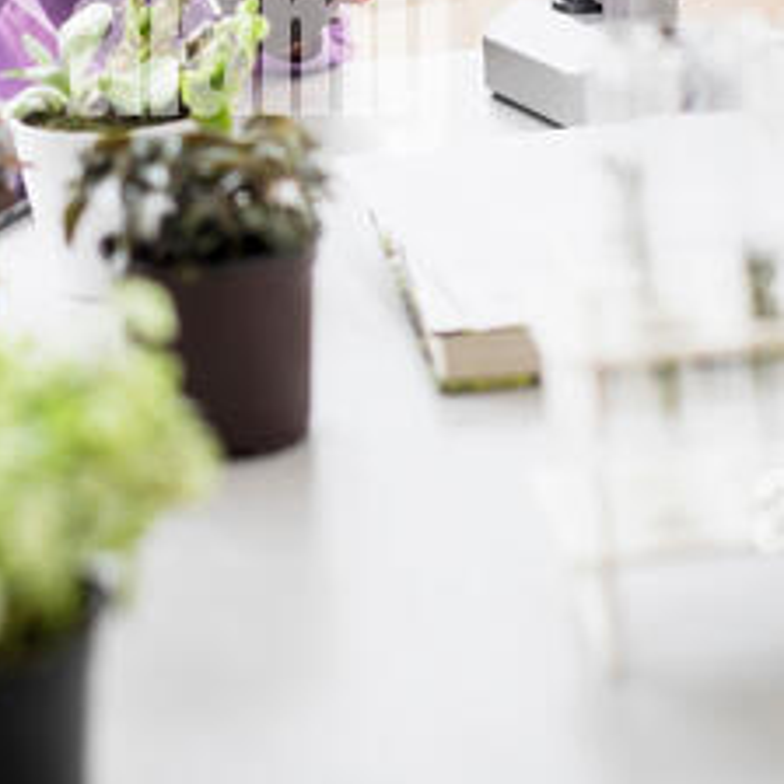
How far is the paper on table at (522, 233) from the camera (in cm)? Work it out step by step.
Edge pixels: (349, 187), (734, 138)
Real size ≈ 21.2 cm
Size in the image = √((734 - 349)² + (187 - 138)²) = 388 px
Focal length ≈ 1970 px
Depth = focal length · real size / size in the image = 1970 · 21.2 / 388 = 107.6 cm
